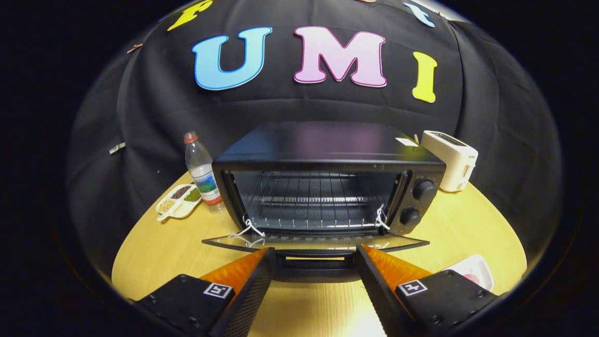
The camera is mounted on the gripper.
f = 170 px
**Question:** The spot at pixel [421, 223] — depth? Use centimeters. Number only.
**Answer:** 29.1

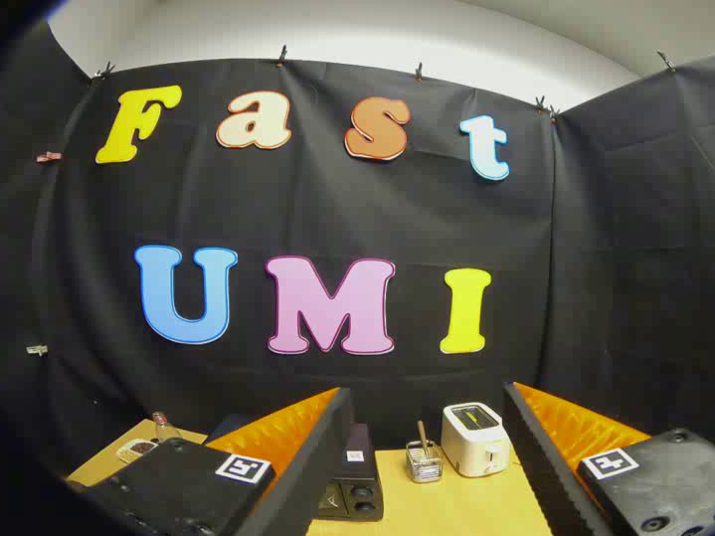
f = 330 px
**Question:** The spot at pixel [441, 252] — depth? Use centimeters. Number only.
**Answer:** 95.1

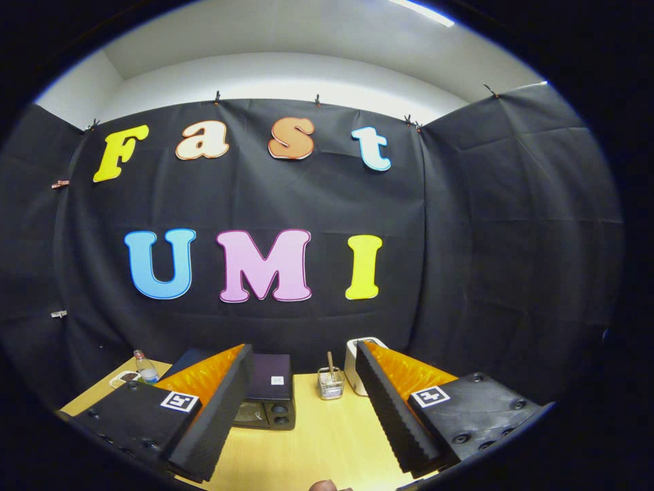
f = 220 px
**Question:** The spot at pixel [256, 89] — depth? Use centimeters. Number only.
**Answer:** 91.2

